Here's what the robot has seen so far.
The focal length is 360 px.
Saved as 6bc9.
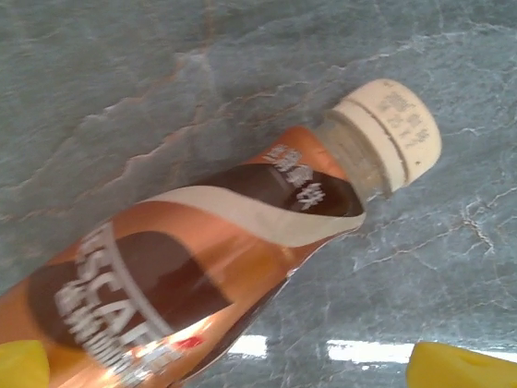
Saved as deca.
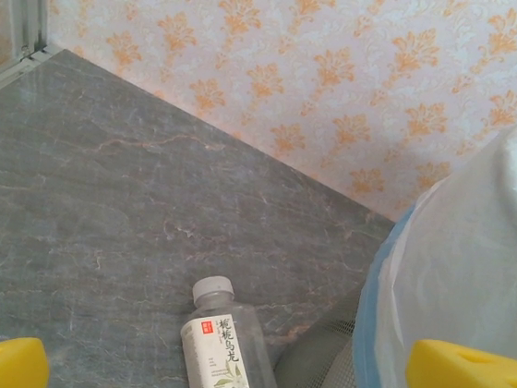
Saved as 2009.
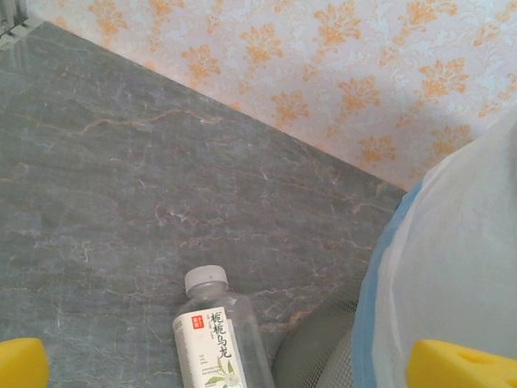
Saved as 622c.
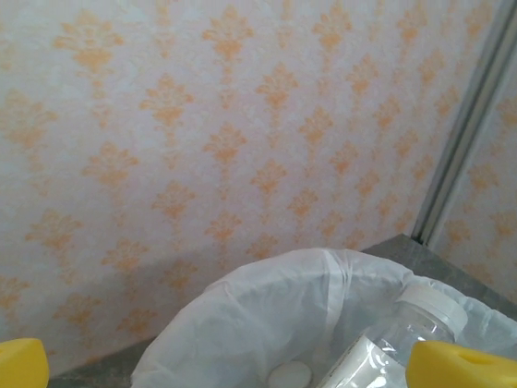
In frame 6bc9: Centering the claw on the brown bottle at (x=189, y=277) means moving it 9 millimetres left and 20 millimetres up.
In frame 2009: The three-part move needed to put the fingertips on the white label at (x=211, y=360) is 11 millimetres left, 153 millimetres down and 143 millimetres forward.
